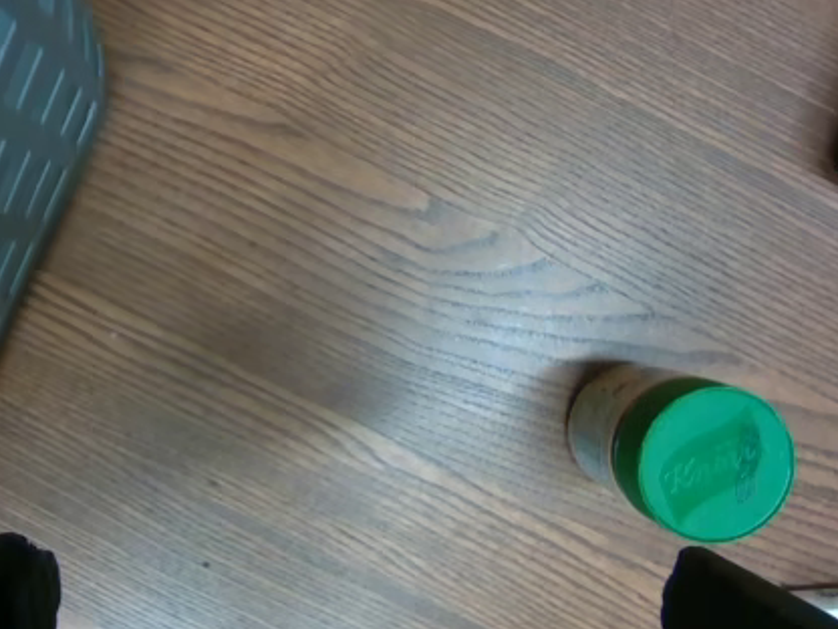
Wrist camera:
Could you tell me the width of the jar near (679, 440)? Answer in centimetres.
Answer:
Probably around 5.9 centimetres.
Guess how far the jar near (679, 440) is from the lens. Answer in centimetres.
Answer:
Estimated at 26.2 centimetres.
